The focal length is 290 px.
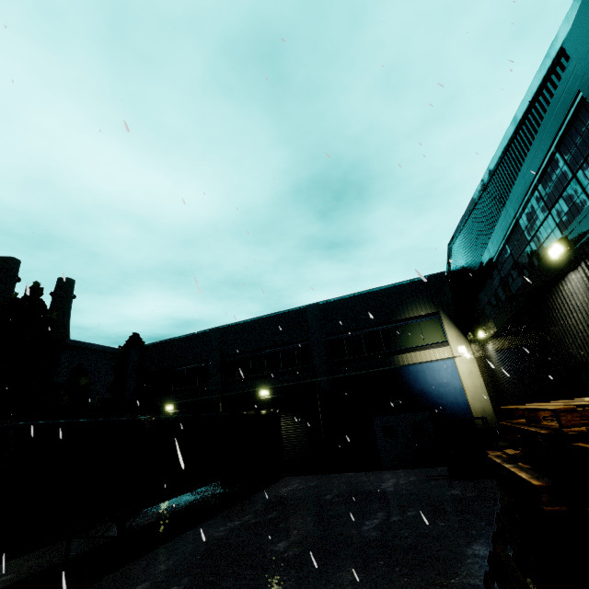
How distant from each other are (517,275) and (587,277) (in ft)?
11.7

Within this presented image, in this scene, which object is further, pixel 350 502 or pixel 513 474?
pixel 350 502

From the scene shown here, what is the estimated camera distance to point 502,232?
9000mm

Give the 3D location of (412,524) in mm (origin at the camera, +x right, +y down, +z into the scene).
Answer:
(3247, 6305, 8086)

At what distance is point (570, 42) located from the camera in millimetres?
4492

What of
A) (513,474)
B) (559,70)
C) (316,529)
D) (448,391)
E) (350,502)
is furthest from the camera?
(448,391)

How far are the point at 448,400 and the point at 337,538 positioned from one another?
10.7 meters

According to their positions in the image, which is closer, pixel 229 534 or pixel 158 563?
pixel 158 563

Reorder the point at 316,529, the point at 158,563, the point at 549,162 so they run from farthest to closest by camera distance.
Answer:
the point at 316,529 → the point at 158,563 → the point at 549,162

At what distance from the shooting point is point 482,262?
11.5 m

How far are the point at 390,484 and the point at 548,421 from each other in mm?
10777

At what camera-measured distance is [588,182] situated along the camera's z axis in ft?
17.5

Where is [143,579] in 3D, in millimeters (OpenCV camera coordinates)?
(-3508, 6600, 6824)

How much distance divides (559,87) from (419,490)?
1265 cm

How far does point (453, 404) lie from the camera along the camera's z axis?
15586 millimetres

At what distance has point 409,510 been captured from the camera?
9195 mm

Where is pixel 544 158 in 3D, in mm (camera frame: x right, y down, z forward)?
(5230, -2841, 6164)

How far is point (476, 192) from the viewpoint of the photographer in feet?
32.4

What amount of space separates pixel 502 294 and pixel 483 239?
213cm

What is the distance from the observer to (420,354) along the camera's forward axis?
1695cm

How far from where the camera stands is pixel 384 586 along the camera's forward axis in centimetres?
540

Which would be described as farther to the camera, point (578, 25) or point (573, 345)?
point (573, 345)

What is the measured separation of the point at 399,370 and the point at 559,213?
40.5 ft
